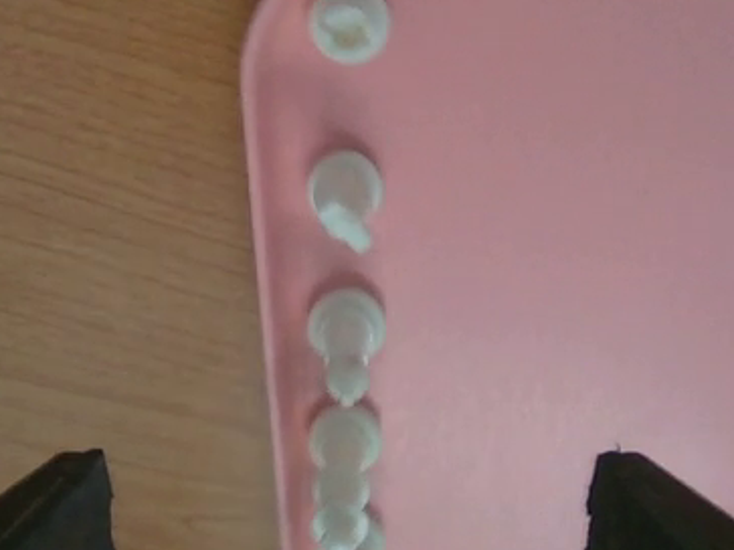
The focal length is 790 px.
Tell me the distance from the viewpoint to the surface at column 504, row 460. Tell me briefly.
Depth: 0.221 metres.
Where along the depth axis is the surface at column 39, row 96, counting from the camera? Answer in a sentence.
I'd say 0.181 metres.
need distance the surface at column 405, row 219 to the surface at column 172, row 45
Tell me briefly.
0.068 metres
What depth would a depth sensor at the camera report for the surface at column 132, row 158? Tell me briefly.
Roughly 0.188 metres from the viewpoint.
